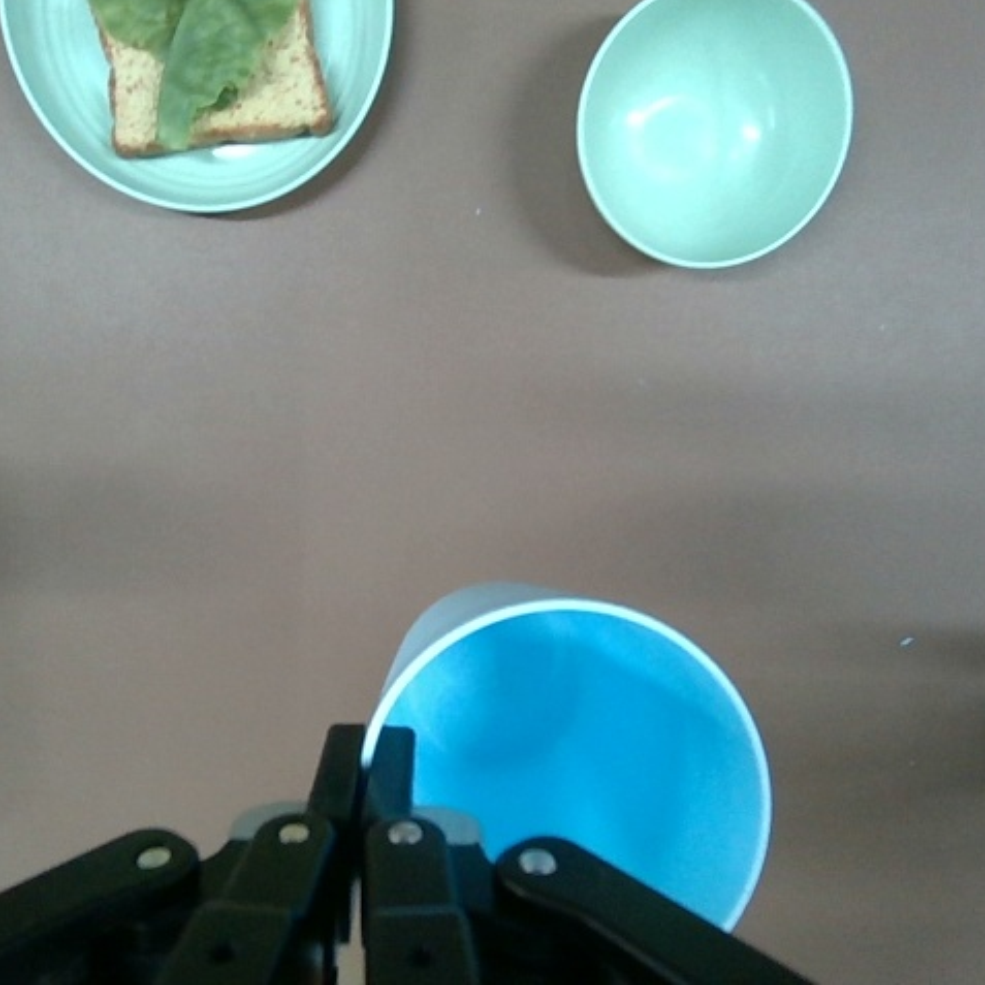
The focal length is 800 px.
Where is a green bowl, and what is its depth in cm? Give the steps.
Position in the image: (717, 96)
Opposite edges: (579, 131), (849, 131)
Span in the image = 849 − 579 = 270 px
Physical span ≈ 13.3 cm
Depth = focal length × physical span ÷ span in the image = 800 × 13.3 ÷ 270 = 39.4 cm
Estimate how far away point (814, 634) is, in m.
0.508
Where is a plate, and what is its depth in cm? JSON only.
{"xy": [52, 44], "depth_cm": 41.4}
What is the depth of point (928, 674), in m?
0.515
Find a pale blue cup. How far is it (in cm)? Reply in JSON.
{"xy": [570, 717], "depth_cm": 22.1}
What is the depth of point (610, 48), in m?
0.388
